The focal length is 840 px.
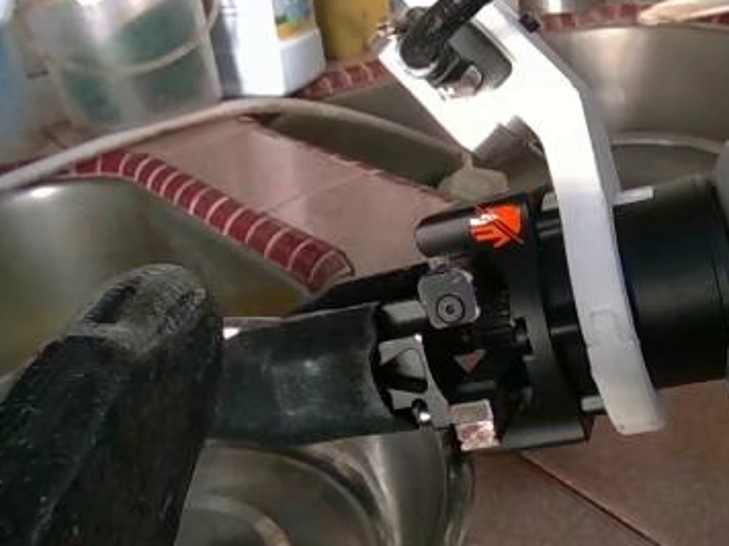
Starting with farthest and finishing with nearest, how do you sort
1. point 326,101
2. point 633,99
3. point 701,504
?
1. point 633,99
2. point 326,101
3. point 701,504

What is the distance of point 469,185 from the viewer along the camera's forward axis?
693 mm

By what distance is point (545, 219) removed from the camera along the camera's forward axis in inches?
7.16

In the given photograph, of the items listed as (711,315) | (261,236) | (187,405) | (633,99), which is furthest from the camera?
(633,99)

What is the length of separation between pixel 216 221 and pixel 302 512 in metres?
0.230

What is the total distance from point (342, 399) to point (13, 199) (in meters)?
0.395

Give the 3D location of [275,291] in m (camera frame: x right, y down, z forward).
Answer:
(-0.040, 0.008, 0.378)

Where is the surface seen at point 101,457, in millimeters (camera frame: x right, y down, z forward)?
(-22, 15, 70)

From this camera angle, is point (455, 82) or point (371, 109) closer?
point (455, 82)

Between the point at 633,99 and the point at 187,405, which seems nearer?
the point at 187,405

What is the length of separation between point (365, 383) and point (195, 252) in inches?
11.32

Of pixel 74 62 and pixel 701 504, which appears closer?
pixel 701 504

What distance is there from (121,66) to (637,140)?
423 mm

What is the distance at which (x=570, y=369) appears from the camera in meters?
0.185

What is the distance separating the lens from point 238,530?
0.211m

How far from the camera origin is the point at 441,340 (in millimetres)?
181

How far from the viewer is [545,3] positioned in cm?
75.4

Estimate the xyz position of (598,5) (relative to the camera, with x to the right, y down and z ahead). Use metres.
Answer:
(0.224, -0.257, 0.767)

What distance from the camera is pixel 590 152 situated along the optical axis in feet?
0.557

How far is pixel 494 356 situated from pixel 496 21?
0.240ft

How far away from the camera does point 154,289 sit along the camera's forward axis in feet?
0.314

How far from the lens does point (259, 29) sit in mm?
568

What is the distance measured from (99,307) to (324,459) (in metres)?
0.145
